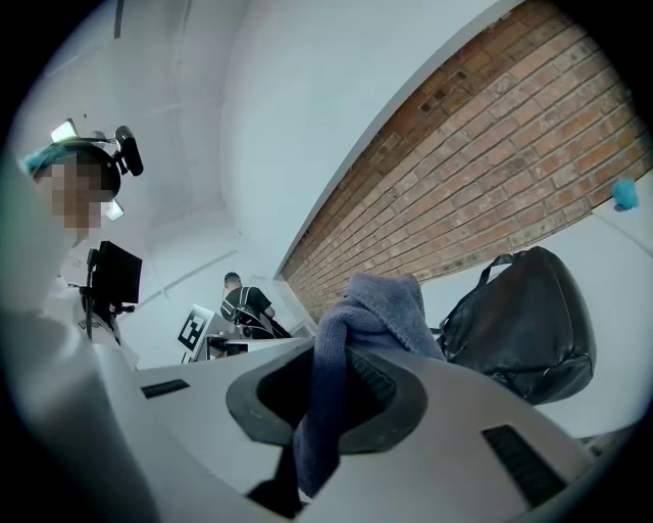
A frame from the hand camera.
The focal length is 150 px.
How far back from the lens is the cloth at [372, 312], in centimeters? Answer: 10.0 cm
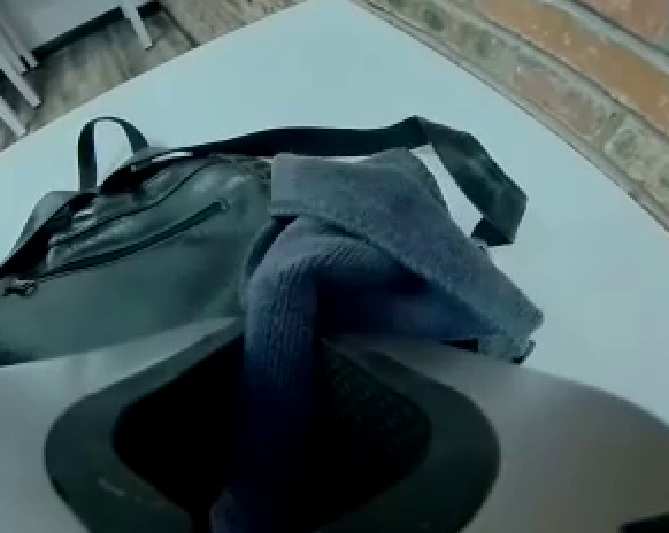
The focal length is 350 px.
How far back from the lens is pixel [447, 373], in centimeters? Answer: 8.3 cm
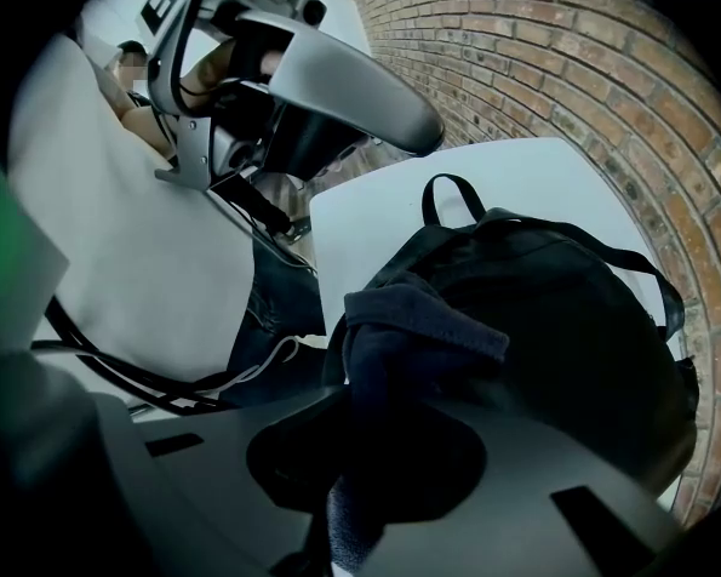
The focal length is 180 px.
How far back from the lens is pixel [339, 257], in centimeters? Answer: 27.4 cm
